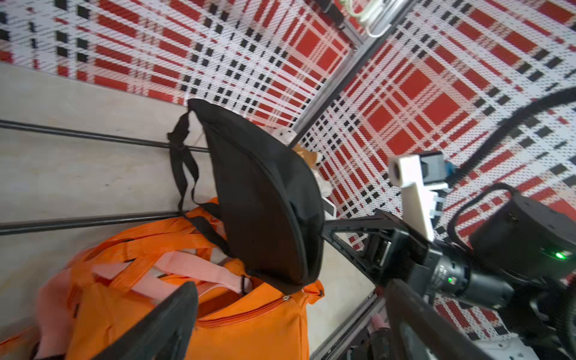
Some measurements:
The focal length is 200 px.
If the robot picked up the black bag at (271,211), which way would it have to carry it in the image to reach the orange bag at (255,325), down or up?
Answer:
down
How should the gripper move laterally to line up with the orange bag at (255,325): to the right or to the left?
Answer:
left
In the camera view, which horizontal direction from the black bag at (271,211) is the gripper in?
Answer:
right
